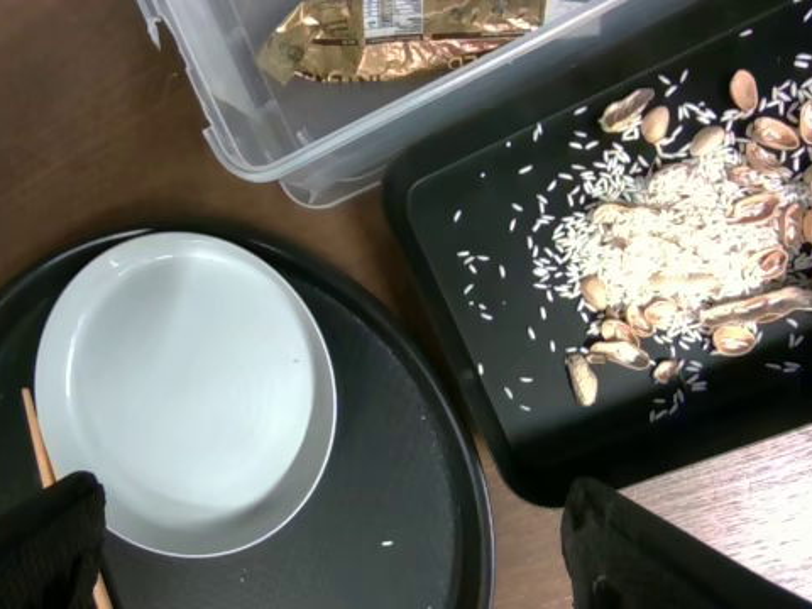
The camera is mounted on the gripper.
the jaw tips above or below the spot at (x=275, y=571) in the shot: above
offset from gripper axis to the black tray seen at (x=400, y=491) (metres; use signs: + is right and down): [0.038, 0.151]
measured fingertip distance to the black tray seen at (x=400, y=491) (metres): 0.226
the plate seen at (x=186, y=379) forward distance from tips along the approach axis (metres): 0.208
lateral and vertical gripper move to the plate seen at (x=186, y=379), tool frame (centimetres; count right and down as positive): [-8.7, 10.8]
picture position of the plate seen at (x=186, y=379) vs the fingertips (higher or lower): higher
